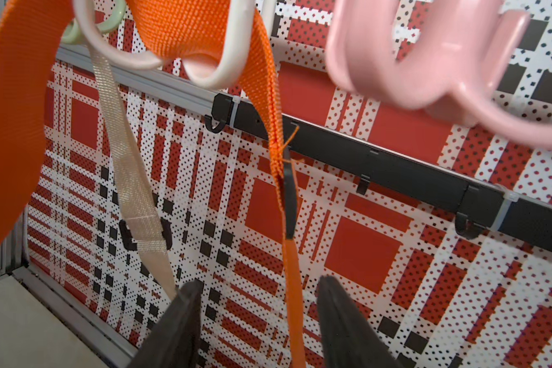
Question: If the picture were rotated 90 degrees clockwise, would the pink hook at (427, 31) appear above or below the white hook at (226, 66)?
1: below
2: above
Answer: 1

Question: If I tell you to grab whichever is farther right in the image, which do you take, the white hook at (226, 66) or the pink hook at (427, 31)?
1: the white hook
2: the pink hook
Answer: 2

